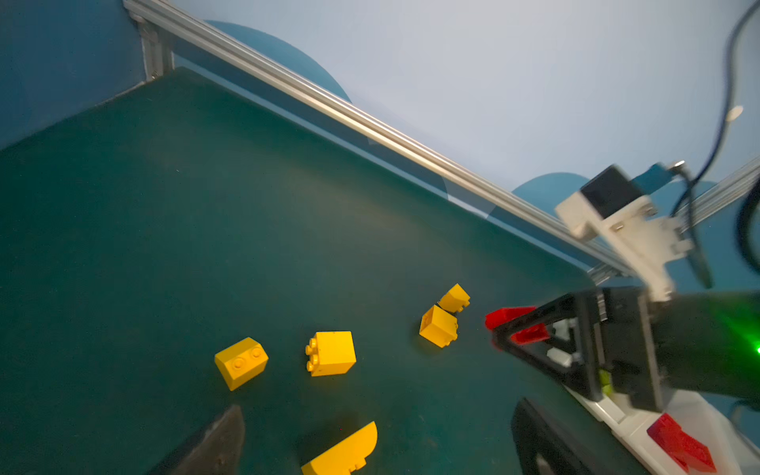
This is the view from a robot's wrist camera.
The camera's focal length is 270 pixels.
**Camera's view: is leftward or rightward the way to push the yellow lego @ (241,361) so it ends up touching the yellow block @ (439,325)?**
Rightward

**During a right-to-left gripper sweep in the camera's view, is the yellow lego @ (241,361) reached before or after the gripper's present spot?**
After

**Which fits the blank to make this false, closer to or farther from: 'the yellow block @ (439,325) is ___ the camera than the yellow lego @ (241,361)'?**
Closer to

